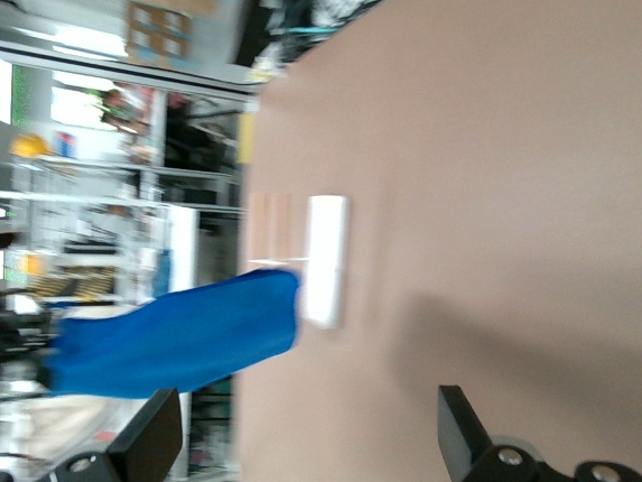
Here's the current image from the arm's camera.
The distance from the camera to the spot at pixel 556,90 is 41.0 cm.
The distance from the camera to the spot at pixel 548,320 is 41.2 cm.
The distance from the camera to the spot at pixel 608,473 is 9.1 cm.
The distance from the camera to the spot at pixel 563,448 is 39.3 cm.
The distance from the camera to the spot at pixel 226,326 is 47.6 cm.
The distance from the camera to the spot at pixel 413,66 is 61.4 cm.
